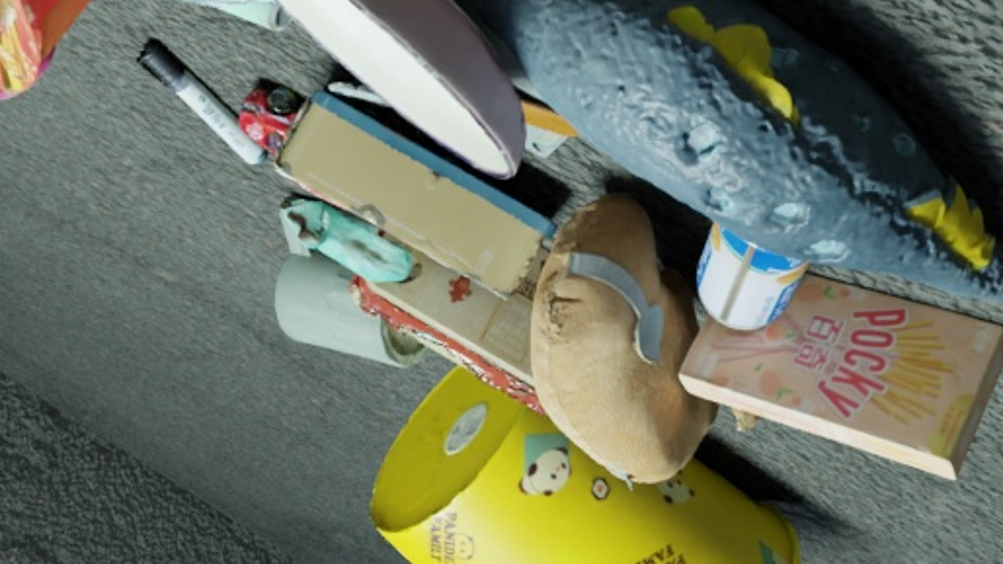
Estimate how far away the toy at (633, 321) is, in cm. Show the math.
Edge pixels: (595, 198), (659, 483)
True size ~ 17.2 cm
Apparent size = sqrt((659 - 595)**2 + (483 - 198)**2) = 292 px
Focal length ~ 1790 px
Distance = focal length * true size / apparent size = 1790 * 17.2 / 292 = 105.4 cm
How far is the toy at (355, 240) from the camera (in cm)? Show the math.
Edge pixels: (279, 214), (415, 268)
True size ~ 9.0 cm
Apparent size = sqrt((415 - 279)**2 + (268 - 214)**2) = 146 px
Distance = focal length * true size / apparent size = 1790 * 9.0 / 146 = 110.3 cm
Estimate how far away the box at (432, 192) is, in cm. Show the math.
Edge pixels: (294, 128), (537, 265)
True size ~ 17.1 cm
Apparent size = sqrt((537 - 294)**2 + (265 - 128)**2) = 279 px
Distance = focal length * true size / apparent size = 1790 * 17.1 / 279 = 109.7 cm
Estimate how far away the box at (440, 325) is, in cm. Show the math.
Edge pixels: (353, 285), (535, 391)
True size ~ 14.0 cm
Apparent size = sqrt((535 - 353)**2 + (391 - 285)**2) = 211 px
Distance = focal length * true size / apparent size = 1790 * 14.0 / 211 = 118.8 cm
